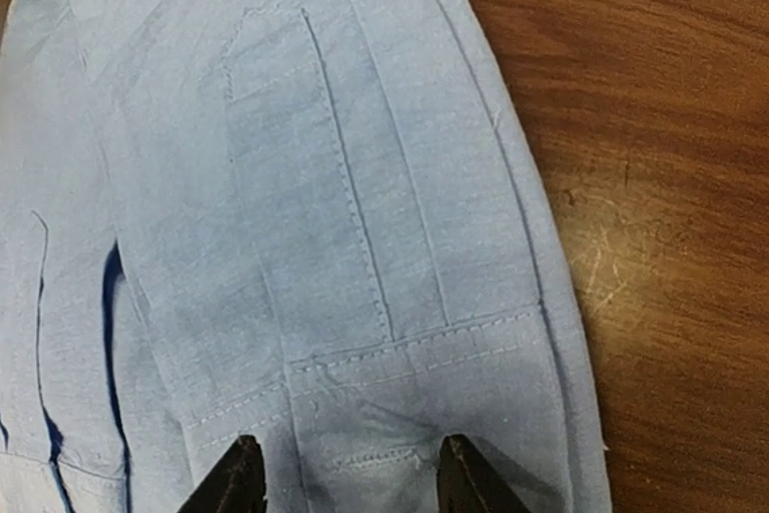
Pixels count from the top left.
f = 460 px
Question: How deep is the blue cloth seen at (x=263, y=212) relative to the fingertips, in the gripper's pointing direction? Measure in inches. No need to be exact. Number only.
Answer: 2

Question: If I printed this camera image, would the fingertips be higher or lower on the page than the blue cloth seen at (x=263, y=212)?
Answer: lower

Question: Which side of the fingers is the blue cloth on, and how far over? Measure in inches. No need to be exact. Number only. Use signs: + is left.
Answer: 1

